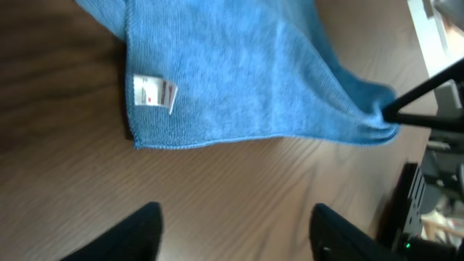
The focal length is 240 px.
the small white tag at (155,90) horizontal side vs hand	left
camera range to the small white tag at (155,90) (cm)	16.8
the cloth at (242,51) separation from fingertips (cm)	17.5
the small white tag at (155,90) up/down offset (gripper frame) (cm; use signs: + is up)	2.4
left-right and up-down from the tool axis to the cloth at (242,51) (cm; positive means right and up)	(0.9, 4.0)
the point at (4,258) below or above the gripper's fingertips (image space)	below
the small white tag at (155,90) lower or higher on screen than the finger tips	higher
